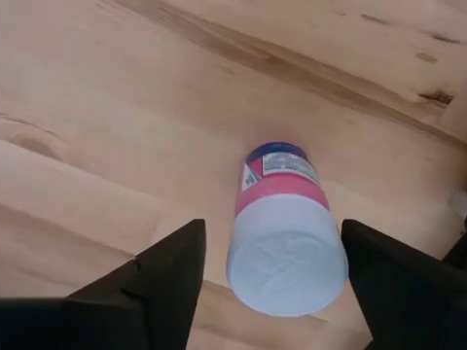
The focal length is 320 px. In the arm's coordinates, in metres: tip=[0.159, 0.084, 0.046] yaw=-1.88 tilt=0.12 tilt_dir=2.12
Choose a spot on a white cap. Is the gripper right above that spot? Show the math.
White cap: pixel (286, 255)
Spot straight below the gripper: (277, 230)
Gap right in the image ~ 0.002 m
Gap up in the image ~ 0.004 m
Image right, in the arm's axes = (cos(yaw), sin(yaw)) = (cos(-1.88), sin(-1.88)) = (-0.304, -0.953)
Image up, in the arm's axes = (-sin(yaw), cos(yaw)) = (0.953, -0.304)
Move = gap right * image right + gap up * image up = 0.002 * (-0.304, -0.953) + 0.004 * (0.953, -0.304) = (0.003, -0.003) m
Goal = tip + move = (0.159, 0.084) + (0.003, -0.003) = (0.162, 0.081) m
Length of the move = sqrt(0.003**2 + (-0.003)**2) = 0.004 m
Lined up (within 0.02 m)? 0.004 < 0.02, so yes
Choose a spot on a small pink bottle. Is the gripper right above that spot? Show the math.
Small pink bottle: pixel (280, 229)
Spot straight below the gripper: (277, 230)
Gap right in the image ~ 0.000 m
Gap up in the image ~ 0.011 m
Image right, in the arm's axes = (cos(yaw), sin(yaw)) = (cos(-1.88), sin(-1.88)) = (-0.304, -0.953)
Image up, in the arm's axes = (-sin(yaw), cos(yaw)) = (0.953, -0.304)
Move = gap right * image right + gap up * image up = 0.000 * (-0.304, -0.953) + 0.011 * (0.953, -0.304) = (0.010, -0.003) m
Goal = tip + move = (0.159, 0.084) + (0.010, -0.003) = (0.169, 0.081) m
Length of the move = sqrt(0.010**2 + (-0.003)**2) = 0.010 m
Lined up (within 0.02 m)? 0.010 < 0.02, so yes
